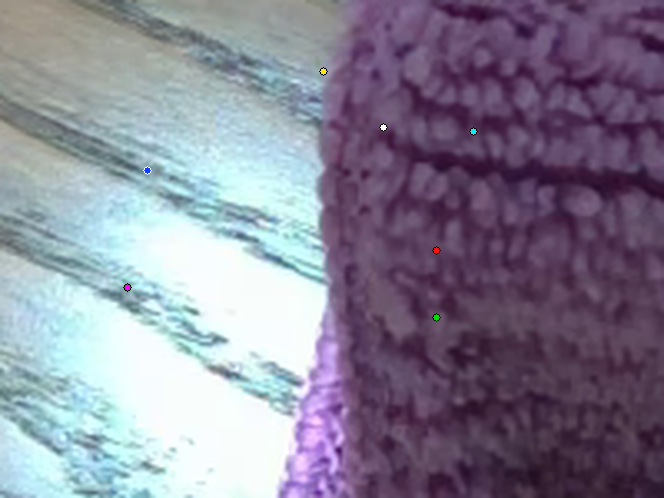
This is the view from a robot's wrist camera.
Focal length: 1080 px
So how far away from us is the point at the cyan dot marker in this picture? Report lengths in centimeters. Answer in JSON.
{"result_cm": 7.5}
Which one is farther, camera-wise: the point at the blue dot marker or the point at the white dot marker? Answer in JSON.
{"result": "point at the blue dot marker"}
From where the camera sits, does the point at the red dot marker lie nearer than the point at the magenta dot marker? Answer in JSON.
{"result": true}
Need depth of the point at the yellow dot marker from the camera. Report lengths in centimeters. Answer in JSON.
{"result_cm": 9.2}
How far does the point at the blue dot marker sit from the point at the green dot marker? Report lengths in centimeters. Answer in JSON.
{"result_cm": 3.3}
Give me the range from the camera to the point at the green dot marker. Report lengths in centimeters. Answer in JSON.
{"result_cm": 7.9}
